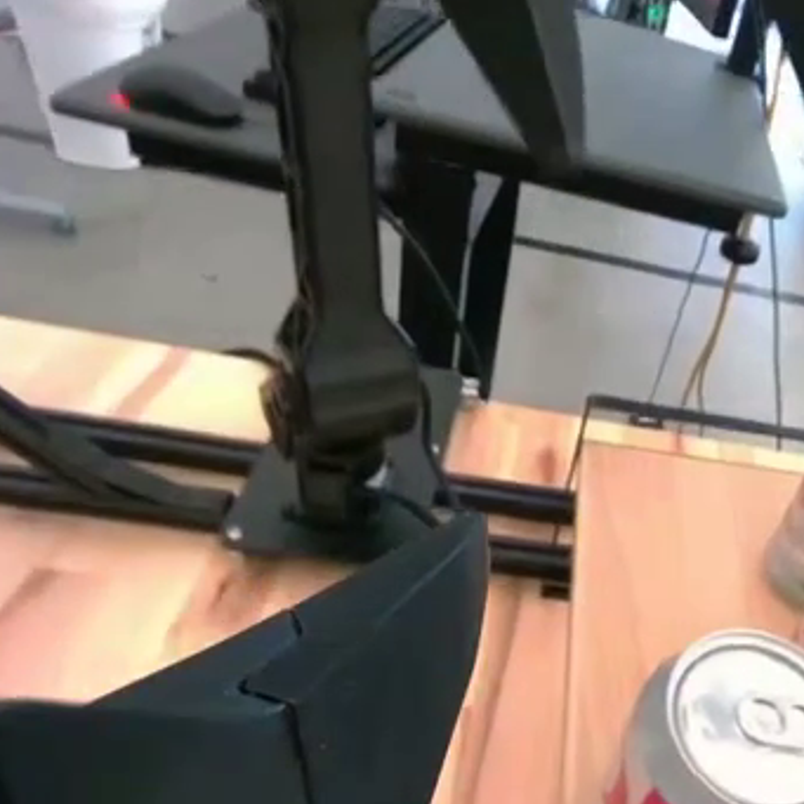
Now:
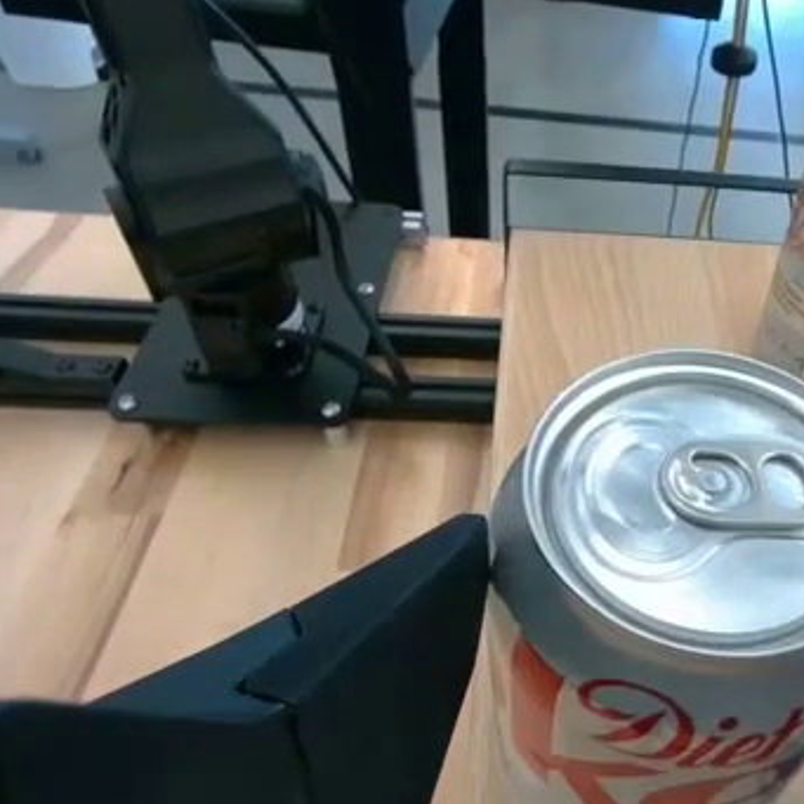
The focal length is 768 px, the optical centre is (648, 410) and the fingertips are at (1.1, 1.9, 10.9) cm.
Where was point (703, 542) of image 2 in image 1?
[755, 751]
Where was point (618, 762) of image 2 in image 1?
out of view
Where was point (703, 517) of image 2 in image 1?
[757, 737]
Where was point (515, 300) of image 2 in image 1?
[588, 516]
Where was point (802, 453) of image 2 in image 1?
out of view
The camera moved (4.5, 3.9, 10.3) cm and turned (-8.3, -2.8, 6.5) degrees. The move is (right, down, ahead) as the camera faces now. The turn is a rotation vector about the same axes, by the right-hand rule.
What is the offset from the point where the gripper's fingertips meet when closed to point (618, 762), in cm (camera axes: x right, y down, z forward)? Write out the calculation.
Match in image 1: out of view, so can't triangulate
Estimated depth ≈ 10.9 cm
Right of the camera = (x - centre x) × depth / focal length = (618 - 648) × 10.9 / 768 = -0.4 cm
Down from the camera = (y - centre y) × depth / focal length = (762 - 410) × 10.9 / 768 = 5.0 cm
From the fingertips = (right, down, depth) - fingertips = (-0.4, 5.0, 10.9) - (1.1, 1.9, 10.9) = (-1.5, 3.1, 0.0) cm
If I closed now, would that point be between the fingertips? no
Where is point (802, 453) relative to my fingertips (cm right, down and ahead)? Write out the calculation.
Match in image 1: out of view, so can't triangulate
Estimated depth ≈ 11.7 cm
Right of the camera = (x - centre x) × depth / focal length = (802 - 648) × 11.7 / 768 = 2.3 cm
Down from the camera = (y - centre y) × depth / focal length = (453 - 410) × 11.7 / 768 = 0.7 cm
From the fingertips = (right, down, depth) - fingertips = (2.3, 0.7, 11.7) - (1.1, 1.9, 10.9) = (1.2, -1.2, 0.8) cm
If I closed now, would that point be between the fingertips? maybe
